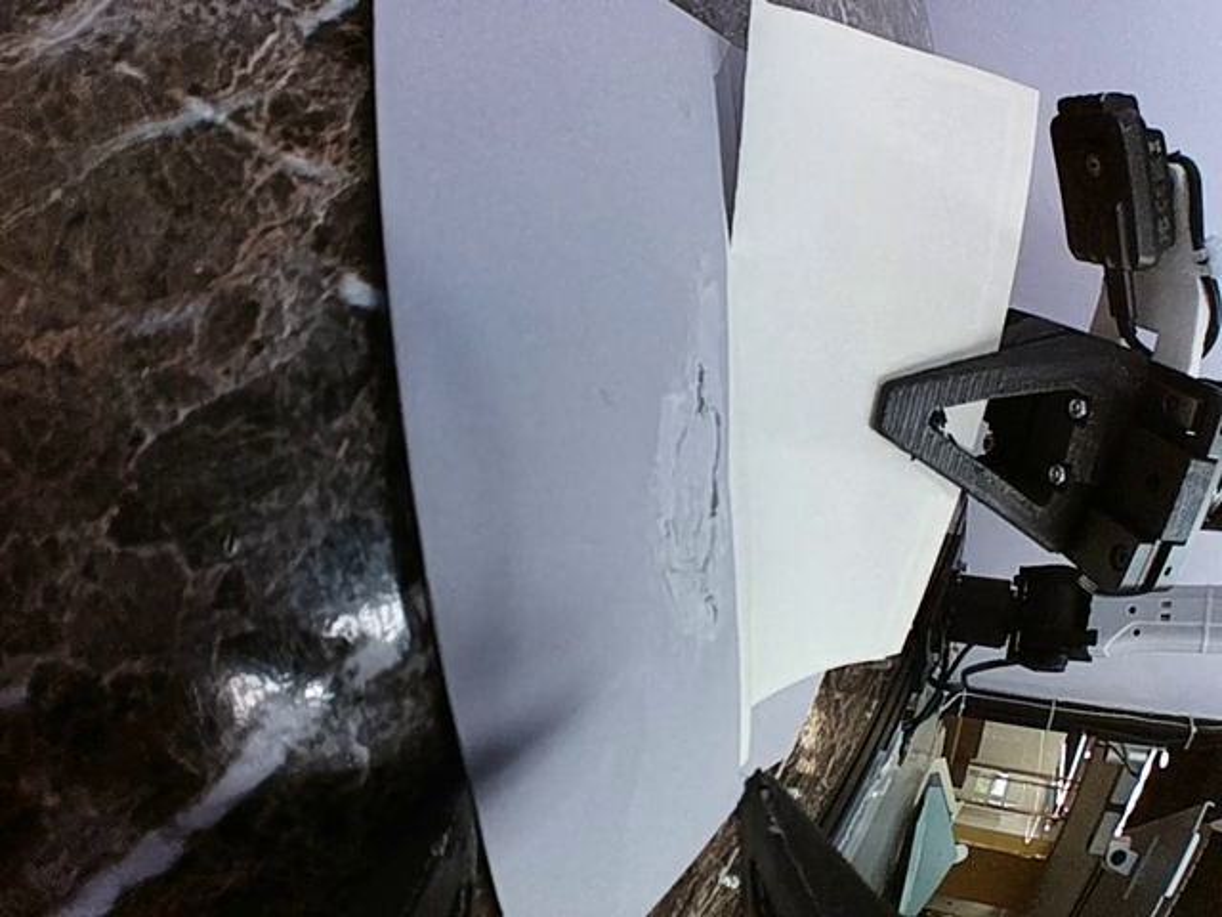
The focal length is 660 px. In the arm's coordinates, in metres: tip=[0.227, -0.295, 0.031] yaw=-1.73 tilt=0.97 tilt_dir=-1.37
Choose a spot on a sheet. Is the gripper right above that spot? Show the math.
Sheet: at (884, 157)
Where the gripper would land: (522, 770)
Offset right in the image ≈ 0.097 m
Offset up in the image ≈ 0.122 m
Image right, in the arm's axes = (cos(yaw), sin(yaw)) = (cos(-1.73), sin(-1.73)) = (-0.159, -0.987)
Image up, in the arm's axes = (-sin(yaw), cos(yaw)) = (0.987, -0.159)
Move = offset right × image right + offset up × image up = 0.097 × (-0.159, -0.987) + 0.122 × (0.987, -0.159) = (0.105, -0.115) m
Target = tip + move = (0.227, -0.295) + (0.105, -0.115) = (0.332, -0.410) m
Length of the move = √(0.105² + (-0.115)²) = 0.156 m
Lined up (within 0.02 m)? 0.156 ≥ 0.02, so no
